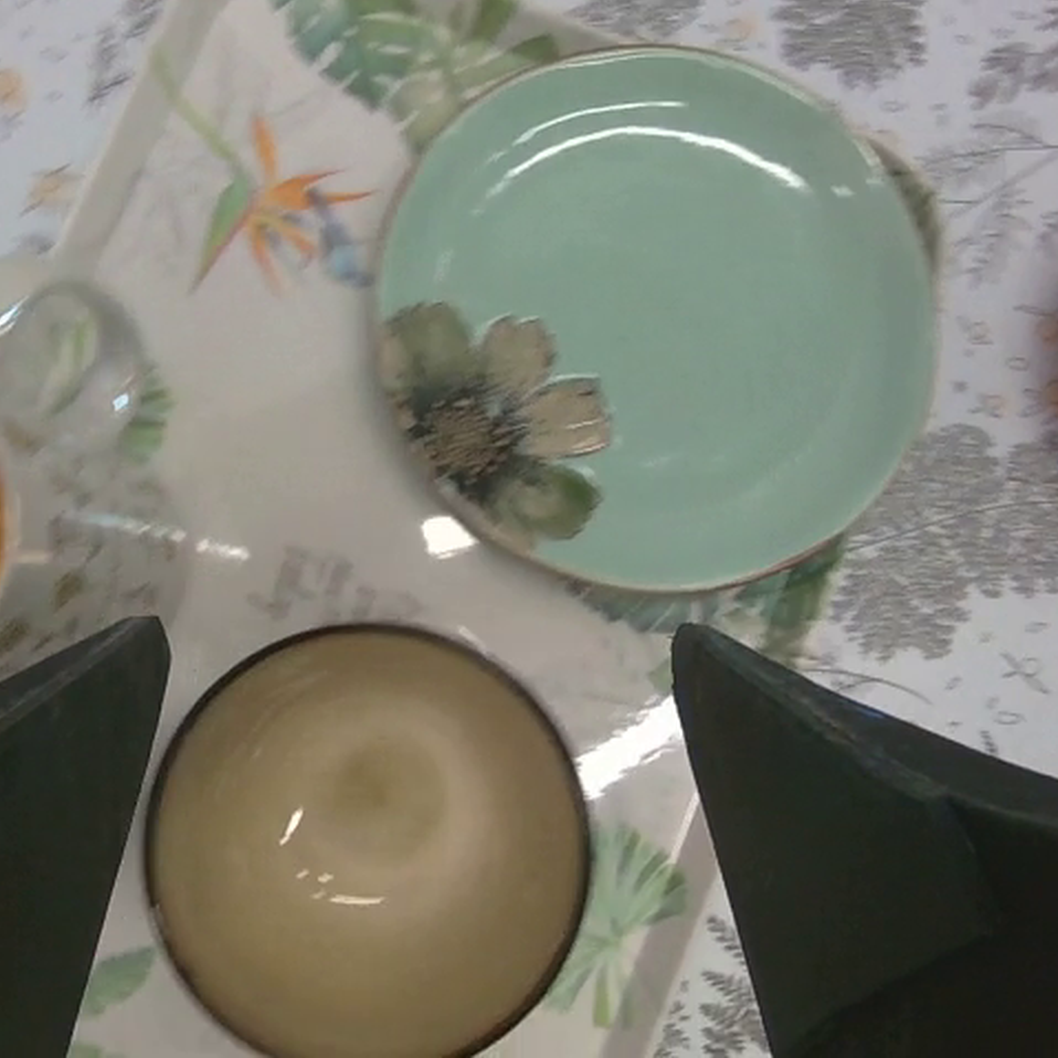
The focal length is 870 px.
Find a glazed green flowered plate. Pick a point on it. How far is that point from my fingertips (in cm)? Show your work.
Where the fingertips would meet: pixel (416, 640), depth ≈ 14.9 cm
Glazed green flowered plate: pixel (659, 316), depth ≈ 31.5 cm
Forward = object depth − fingertip depth = 31.5 − 14.9 = 16.6 cm
Right of the fingertips ≈ 8.7 cm
Down from the fingertips ≈ -9.8 cm
Total distance = √(forward² + right² + down²) = √(16.6² + 8.7² + (-9.8)²) = 21.1 cm
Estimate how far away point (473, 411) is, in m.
0.311
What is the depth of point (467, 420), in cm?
31.0
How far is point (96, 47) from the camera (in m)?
0.340
